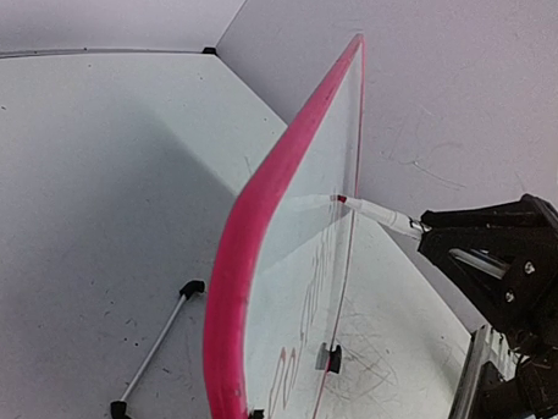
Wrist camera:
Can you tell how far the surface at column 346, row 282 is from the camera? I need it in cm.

approximately 52.3 cm

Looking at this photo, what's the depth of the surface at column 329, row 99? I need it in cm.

approximately 13.9 cm

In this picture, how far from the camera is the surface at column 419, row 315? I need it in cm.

approximately 58.1 cm

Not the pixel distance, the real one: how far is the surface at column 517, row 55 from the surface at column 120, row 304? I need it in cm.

approximately 63.3 cm

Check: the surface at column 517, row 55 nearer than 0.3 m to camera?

no

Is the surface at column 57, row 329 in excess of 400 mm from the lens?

no

